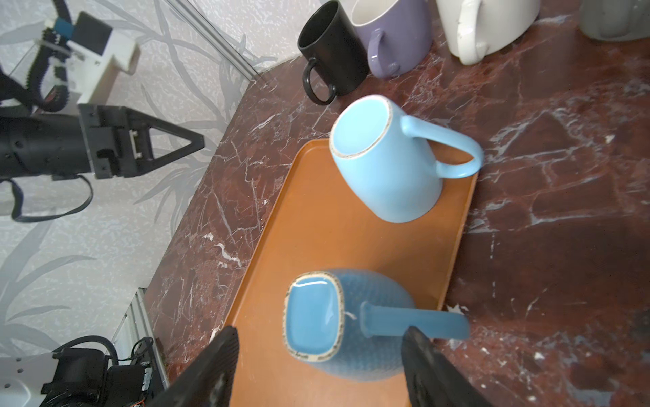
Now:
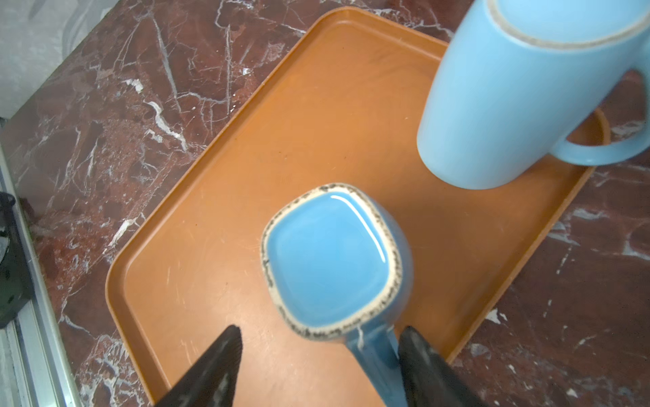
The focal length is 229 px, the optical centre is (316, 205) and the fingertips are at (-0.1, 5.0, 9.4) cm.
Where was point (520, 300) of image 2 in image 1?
[472, 290]
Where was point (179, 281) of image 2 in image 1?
[249, 362]
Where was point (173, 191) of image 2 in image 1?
[236, 297]
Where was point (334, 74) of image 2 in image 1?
[313, 181]
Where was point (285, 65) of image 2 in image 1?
[285, 188]
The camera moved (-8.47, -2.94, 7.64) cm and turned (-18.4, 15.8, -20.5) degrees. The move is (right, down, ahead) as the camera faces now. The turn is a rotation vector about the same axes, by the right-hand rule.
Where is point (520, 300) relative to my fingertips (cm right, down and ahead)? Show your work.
Same point in image 1: (472, 290)
Lens distortion: small
Without the rotation = (472, 290) rotated by (18.4, -15.8, 20.5) degrees = (366, 238)
Parallax in x = 366 − 520 = -154 px
Pixels from centre = 366 − 316 = 50 px
Depth = (focal length × move right − pixels from centre × move ahead) ÷ parallax = (229 × (-8.47) − 50 × 7.64) ÷ (-154) = (-1939.63 − 382) ÷ (-154) = -2321.63 ÷ (-154) = 15.1 cm
Right of the camera ≈ 13.5 cm
Down from the camera ≈ 5.9 cm
From the fingertips = (right, down, depth) − fingertips = (13.5, 5.9, 15.1) − (-0.1, 5.0, 9.4) = (13.6, 0.9, 5.7) cm
Between the fingers? no
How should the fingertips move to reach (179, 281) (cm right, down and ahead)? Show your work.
Same point in image 1: (249, 362)
Lens distortion: small, but non-square pixels can throw off triangulation
Depth by eye ≈ 22.2 cm
Right of the camera ≈ -13.2 cm
Down from the camera ≈ 6.9 cm
From the fingertips = (right, down, depth) − fingertips = (-13.2, 6.9, 22.2) − (-0.1, 5.0, 9.4) = (-13.1, 1.9, 12.8) cm
Between the fingers? no
